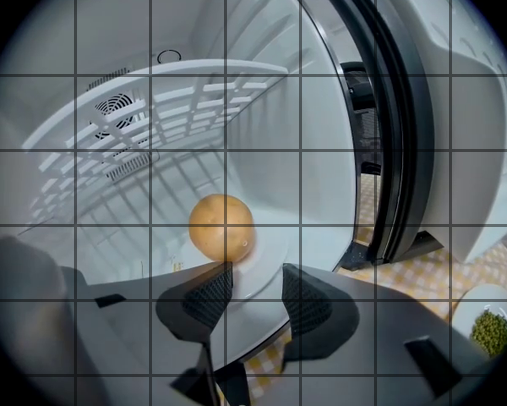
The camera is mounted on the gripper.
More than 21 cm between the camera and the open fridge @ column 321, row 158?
No.
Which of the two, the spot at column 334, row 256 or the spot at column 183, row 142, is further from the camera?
spot at column 183, row 142
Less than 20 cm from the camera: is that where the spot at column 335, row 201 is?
Yes.
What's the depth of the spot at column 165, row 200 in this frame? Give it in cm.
19.5
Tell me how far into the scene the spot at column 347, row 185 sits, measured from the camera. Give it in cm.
9.9
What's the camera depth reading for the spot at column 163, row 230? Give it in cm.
20.0
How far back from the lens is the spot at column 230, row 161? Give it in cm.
23.7
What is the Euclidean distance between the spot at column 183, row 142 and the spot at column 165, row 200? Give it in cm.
10.5
